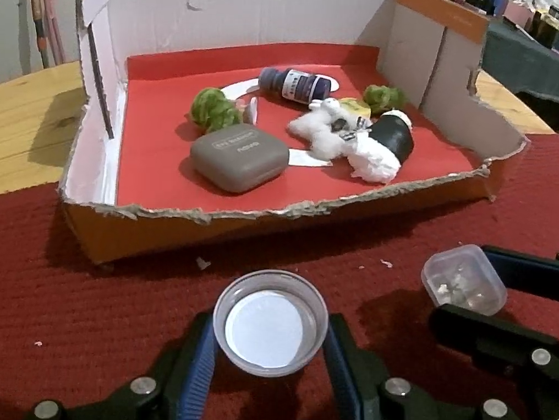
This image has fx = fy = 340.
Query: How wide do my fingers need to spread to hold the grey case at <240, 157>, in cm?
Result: Around 5.2 cm
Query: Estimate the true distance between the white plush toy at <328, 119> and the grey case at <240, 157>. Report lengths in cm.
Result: Around 8.9 cm
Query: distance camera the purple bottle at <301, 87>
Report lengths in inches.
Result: Around 9.7 in
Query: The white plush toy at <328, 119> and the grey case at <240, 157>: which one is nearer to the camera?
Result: The grey case
